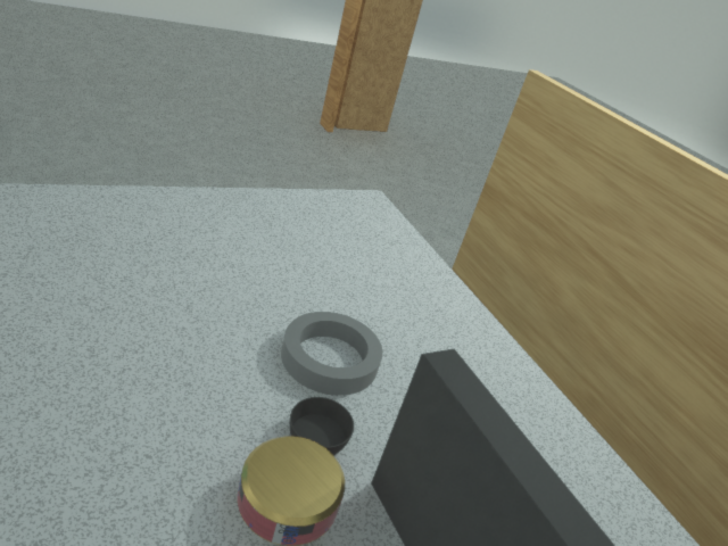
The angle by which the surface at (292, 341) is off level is 1 deg.
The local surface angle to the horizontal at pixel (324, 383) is 90 deg.
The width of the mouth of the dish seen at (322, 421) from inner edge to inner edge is 6 centimetres.
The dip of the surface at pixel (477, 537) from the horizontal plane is 90 deg.
